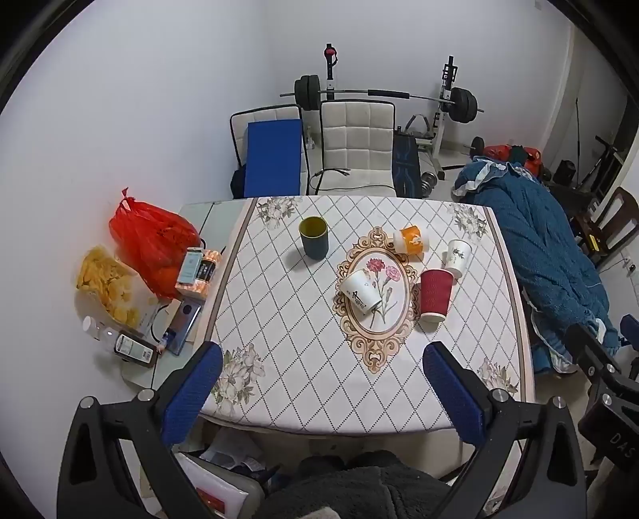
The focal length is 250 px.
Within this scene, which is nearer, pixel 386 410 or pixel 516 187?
pixel 386 410

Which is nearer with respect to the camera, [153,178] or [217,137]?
[153,178]

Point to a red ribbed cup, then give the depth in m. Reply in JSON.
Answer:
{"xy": [435, 294], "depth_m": 0.528}

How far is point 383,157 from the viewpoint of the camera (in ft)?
4.240

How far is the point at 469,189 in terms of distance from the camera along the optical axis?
153.4 centimetres

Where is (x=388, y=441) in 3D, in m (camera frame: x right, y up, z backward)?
(0.336, -0.853, -0.976)

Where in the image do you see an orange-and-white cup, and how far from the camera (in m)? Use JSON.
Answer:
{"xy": [411, 238], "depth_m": 0.616}

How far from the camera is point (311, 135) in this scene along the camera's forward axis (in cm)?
216.4

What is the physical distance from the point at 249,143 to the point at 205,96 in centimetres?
38.1

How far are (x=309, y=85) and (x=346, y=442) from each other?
93.83 inches

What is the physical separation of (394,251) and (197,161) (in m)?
0.926

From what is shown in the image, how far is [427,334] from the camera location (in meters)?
0.547

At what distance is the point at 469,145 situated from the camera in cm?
211.0

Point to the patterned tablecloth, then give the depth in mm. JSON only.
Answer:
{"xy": [303, 383], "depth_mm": 514}

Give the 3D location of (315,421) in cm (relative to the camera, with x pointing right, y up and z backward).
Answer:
(-1.2, -33.0, -46.5)

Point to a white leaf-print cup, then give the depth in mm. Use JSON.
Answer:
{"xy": [457, 257], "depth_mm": 583}

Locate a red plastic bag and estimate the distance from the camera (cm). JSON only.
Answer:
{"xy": [153, 239], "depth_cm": 57.6}

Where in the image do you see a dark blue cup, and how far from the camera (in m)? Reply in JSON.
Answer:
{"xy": [314, 238], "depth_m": 0.592}

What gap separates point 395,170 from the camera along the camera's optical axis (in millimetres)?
1763

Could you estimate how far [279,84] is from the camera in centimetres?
174.1

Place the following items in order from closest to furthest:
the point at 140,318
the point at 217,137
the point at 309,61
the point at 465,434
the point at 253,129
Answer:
the point at 465,434 < the point at 140,318 < the point at 217,137 < the point at 253,129 < the point at 309,61

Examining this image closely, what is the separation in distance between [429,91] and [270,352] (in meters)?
2.460

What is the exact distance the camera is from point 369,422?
45.4 centimetres
